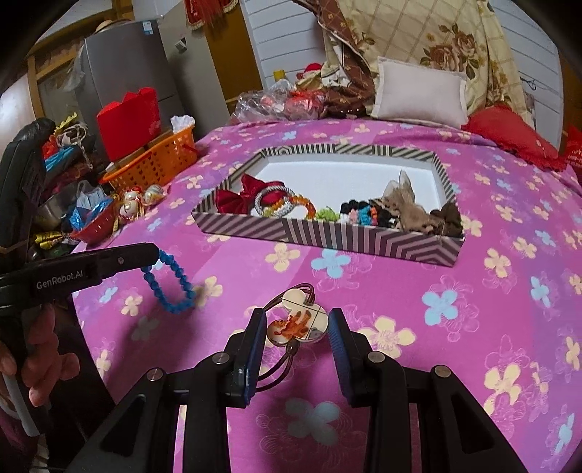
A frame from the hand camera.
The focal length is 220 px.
lens-to-point 184,156 distance: 22 inches
lens-to-point 317,369 distance: 6 inches
lens-to-point 122,304 distance: 9 inches
lens-to-point 142,374 distance: 7 inches
lens-to-point 124,186 distance: 18 inches
